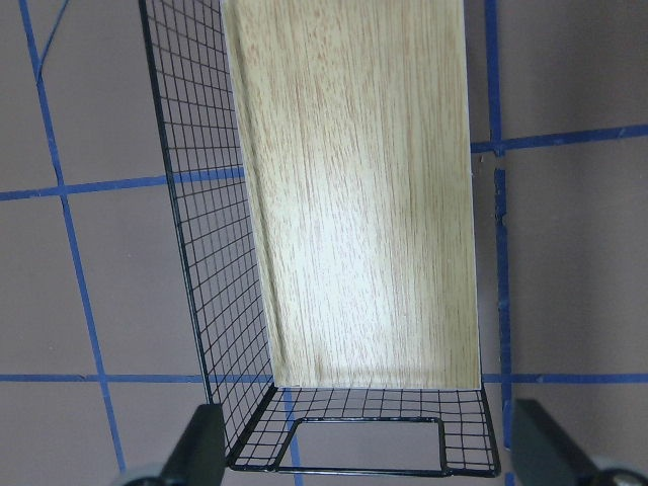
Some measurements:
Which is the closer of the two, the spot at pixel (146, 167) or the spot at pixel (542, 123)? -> the spot at pixel (542, 123)
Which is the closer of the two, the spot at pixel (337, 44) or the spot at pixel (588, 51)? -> the spot at pixel (337, 44)
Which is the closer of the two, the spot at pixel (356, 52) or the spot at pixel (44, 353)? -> the spot at pixel (356, 52)
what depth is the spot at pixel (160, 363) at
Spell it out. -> fifty-seven centimetres
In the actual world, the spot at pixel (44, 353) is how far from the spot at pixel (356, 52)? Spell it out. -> fifty-five centimetres
